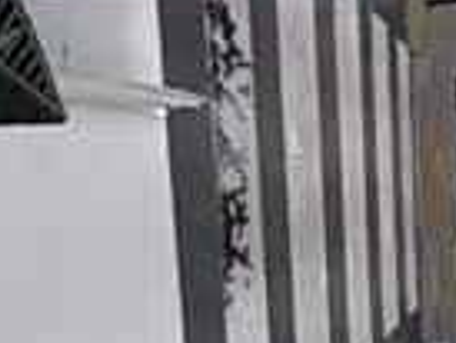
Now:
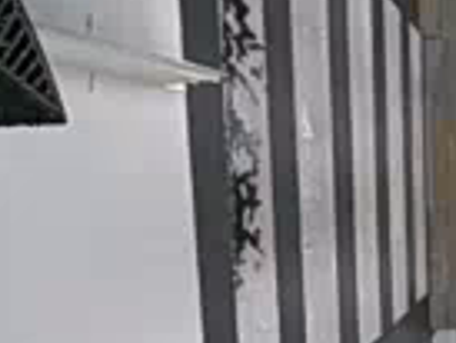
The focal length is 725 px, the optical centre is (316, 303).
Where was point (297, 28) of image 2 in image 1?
[285, 47]
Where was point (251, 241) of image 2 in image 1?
[240, 258]
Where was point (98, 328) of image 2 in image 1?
out of view
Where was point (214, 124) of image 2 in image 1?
[198, 147]
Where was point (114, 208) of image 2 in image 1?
[92, 237]
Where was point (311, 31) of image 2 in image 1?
[299, 48]
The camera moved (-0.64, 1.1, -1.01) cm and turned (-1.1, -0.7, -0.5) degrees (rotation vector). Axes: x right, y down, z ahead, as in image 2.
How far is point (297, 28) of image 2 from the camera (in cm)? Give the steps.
Same point in image 1: (285, 47)
Lens distortion: small
With the camera's turn undone = (285, 47) rotated by (1.1, 0.7, 0.5) degrees = (296, 31)
Shift in y = 31 − 28 = 3 px, too small to triangulate
Depth ≈ 314.1 cm
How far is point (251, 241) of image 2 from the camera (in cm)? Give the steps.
Same point in image 1: (240, 258)
Lens distortion: small
With the camera's turn undone = (240, 258) rotated by (1.1, 0.7, 0.5) degrees = (249, 243)
Shift in x = 249 − 251 = -2 px, too small to triangulate
Depth ≈ 267.9 cm
